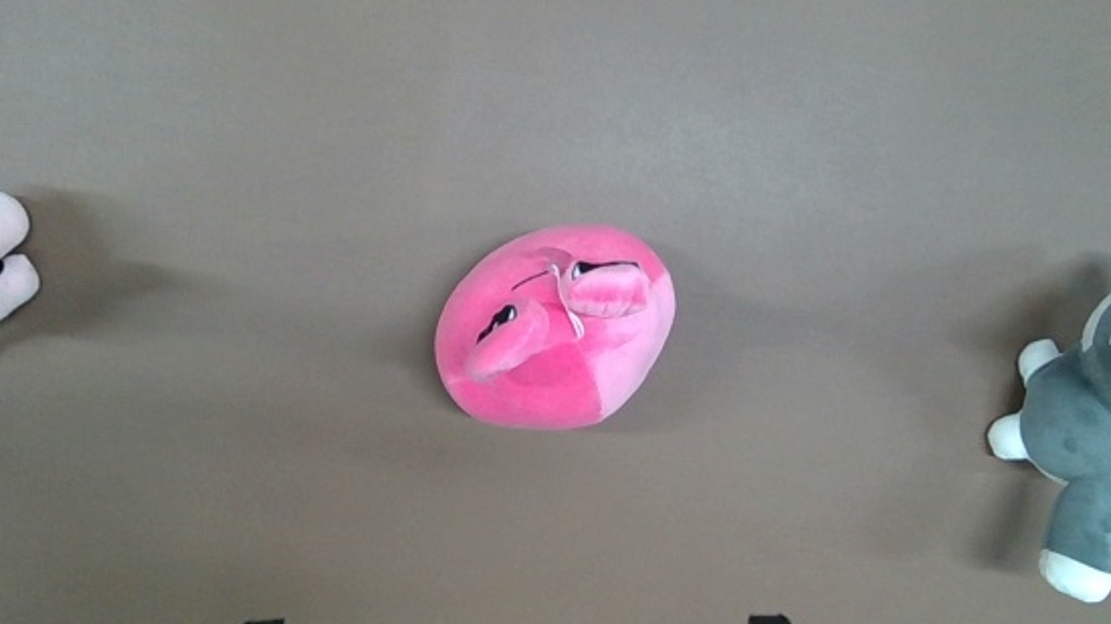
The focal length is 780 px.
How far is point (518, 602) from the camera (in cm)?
71.6
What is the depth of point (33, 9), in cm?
61.9
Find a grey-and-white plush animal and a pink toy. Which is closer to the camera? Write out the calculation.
Grey-and-white plush animal: at (1105, 400), depth ≈ 59.9 cm
Pink toy: at (554, 330), depth ≈ 52.3 cm
Depths: 52.3 < 59.9
Answer: pink toy
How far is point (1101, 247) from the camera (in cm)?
67.8
